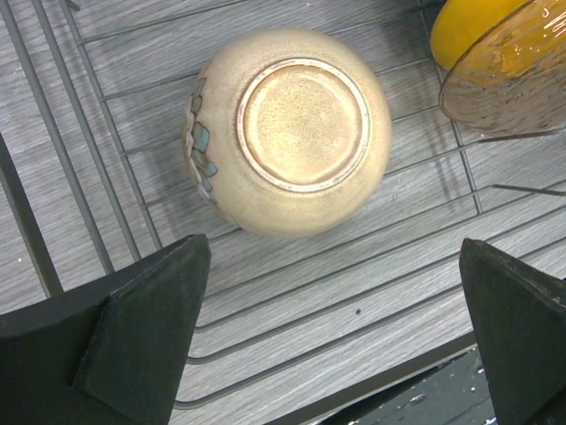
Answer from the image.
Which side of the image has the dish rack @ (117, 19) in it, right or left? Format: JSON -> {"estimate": "left"}
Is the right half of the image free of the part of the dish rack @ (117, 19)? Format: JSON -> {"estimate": "yes"}
